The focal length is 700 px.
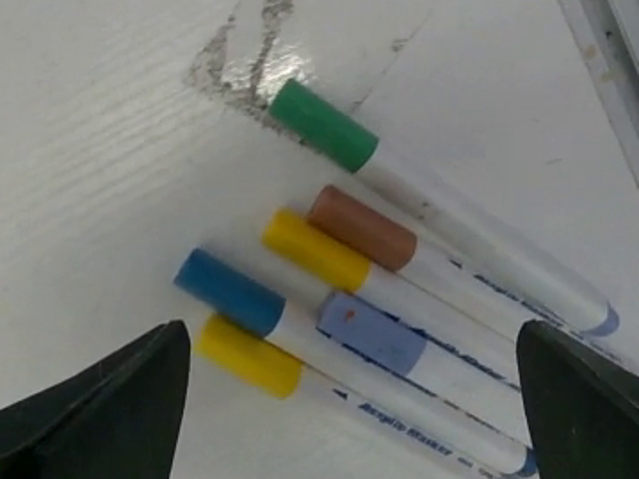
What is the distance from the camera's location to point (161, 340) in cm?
13.2

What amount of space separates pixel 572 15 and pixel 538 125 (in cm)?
3.6

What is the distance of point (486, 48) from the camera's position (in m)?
0.20

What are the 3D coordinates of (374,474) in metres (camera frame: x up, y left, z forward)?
(-0.072, -0.017, 0.216)

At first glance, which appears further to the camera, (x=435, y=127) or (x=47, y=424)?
(x=435, y=127)

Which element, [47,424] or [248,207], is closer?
[47,424]

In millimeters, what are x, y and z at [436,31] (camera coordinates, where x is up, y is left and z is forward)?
(61, -35, 203)

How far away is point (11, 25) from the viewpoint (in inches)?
7.50

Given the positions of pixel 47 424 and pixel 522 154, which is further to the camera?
pixel 522 154

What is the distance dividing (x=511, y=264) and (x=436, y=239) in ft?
0.08

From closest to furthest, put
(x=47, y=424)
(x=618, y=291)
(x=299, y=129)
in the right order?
(x=47, y=424) → (x=299, y=129) → (x=618, y=291)

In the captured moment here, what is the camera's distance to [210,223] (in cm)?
20.2

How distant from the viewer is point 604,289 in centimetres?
21.8

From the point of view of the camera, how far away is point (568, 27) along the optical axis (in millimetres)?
207

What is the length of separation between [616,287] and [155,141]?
148 millimetres

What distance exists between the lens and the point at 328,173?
0.668ft

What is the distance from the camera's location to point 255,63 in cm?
19.8

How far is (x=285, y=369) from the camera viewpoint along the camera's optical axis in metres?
0.20

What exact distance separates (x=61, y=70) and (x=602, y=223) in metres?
0.17

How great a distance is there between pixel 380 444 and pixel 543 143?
103 millimetres

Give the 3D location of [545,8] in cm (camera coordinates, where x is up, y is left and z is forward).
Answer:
(7.0, -6.8, 20.6)

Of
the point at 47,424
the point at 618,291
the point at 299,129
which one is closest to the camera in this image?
the point at 47,424

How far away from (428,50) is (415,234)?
2.12 inches
